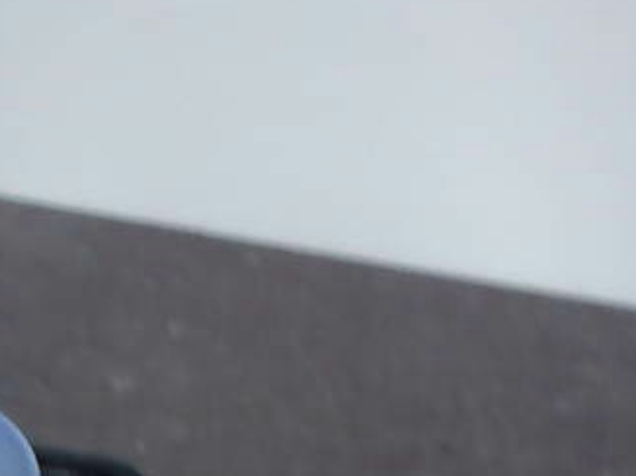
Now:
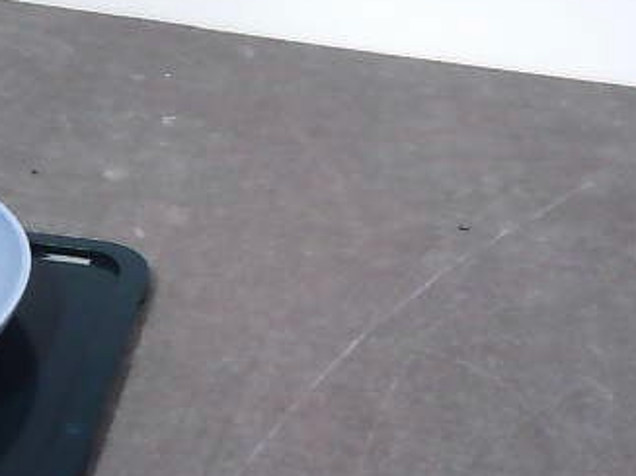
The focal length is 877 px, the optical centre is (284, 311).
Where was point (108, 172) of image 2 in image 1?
[115, 383]
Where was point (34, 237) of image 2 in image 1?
[42, 453]
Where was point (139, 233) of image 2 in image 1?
[140, 447]
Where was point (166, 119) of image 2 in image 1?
[173, 329]
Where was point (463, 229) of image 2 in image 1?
[444, 449]
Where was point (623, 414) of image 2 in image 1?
out of view
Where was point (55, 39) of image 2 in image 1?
[76, 244]
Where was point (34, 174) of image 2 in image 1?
[47, 384]
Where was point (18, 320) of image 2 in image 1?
out of view
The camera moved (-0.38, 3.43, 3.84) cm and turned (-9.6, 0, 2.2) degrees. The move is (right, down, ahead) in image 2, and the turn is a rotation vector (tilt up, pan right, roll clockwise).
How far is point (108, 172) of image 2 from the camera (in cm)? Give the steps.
In image 1: (115, 383)
Lens distortion: small
Without the rotation = (115, 383) rotated by (9.6, 0, -2.2) degrees = (115, 242)
Parallax in y = 242 - 172 = 70 px
Pixels from centre = 242 - 311 = -69 px
Depth = (focal length * move down - pixels from centre * move ahead) / parallax = (877 * 3.43 - (-69) * 3.84) / 70 = (3008.11 - (-264.96)) / 70 = 3273.07 / 70 = 46.8 cm
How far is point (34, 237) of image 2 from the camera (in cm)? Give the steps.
In image 1: (42, 453)
Lens distortion: small
Without the rotation = (42, 453) rotated by (9.6, 0, -2.2) degrees = (48, 314)
Parallax in y = 314 - 237 = 77 px
Pixels from centre = 314 - 311 = 3 px
Depth = (focal length * move down - pixels from centre * move ahead) / parallax = (877 * 3.43 - 3 * 3.84) / 77 = (3008.11 - 11.52) / 77 = 2996.59 / 77 = 38.9 cm
